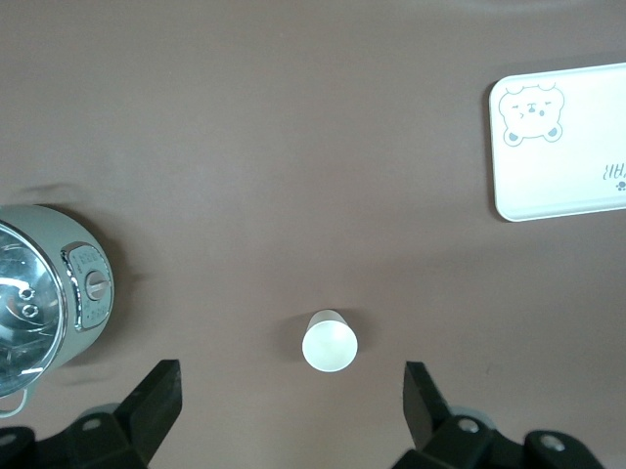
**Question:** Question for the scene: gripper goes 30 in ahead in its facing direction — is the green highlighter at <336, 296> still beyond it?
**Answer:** no green highlighter in this image

